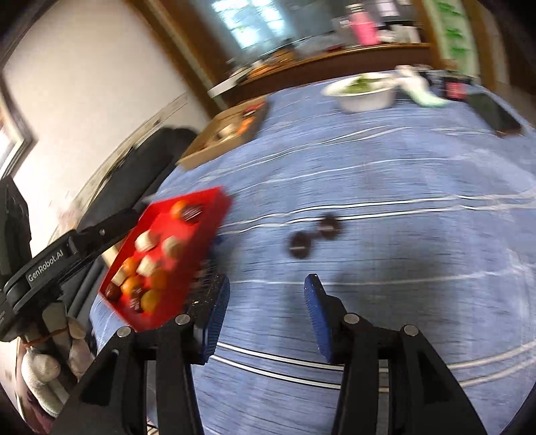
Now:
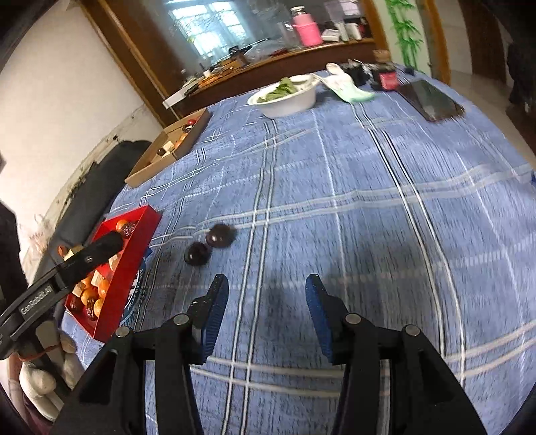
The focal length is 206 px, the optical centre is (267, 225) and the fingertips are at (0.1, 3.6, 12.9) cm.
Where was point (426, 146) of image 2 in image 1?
[505, 160]
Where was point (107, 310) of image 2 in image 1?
[164, 303]
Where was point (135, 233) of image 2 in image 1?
[203, 217]
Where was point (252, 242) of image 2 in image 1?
[360, 235]
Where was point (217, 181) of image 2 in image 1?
[303, 169]
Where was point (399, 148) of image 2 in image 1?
[485, 158]
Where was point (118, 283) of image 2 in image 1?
[180, 273]
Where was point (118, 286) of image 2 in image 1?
[180, 277]
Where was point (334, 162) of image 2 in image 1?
[432, 164]
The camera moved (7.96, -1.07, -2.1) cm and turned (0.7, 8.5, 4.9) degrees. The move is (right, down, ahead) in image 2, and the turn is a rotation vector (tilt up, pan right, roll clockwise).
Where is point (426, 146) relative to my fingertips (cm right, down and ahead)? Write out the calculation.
Same point in image 1: (505, 160)
Lens distortion: too large to triangulate
Depth by eye ≈ 16.9 cm
Right of the camera ≈ 18.2 cm
Down from the camera ≈ -9.0 cm
From the fingertips = (right, down, depth) - fingertips = (18.2, -9.0, 16.9) - (0.1, 3.6, 12.9) = (18.1, -12.6, 4.0) cm
If I closed now, would that point be between the fingertips? no
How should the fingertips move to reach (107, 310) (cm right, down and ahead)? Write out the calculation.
Same point in image 1: (164, 303)
Lens distortion: too large to triangulate
Depth by eye ≈ 19.8 cm
Right of the camera ≈ -21.7 cm
Down from the camera ≈ 11.5 cm
From the fingertips = (right, down, depth) - fingertips = (-21.7, 11.5, 19.8) - (0.1, 3.6, 12.9) = (-21.8, 7.9, 6.9) cm
If I closed now, would that point be between the fingertips? no
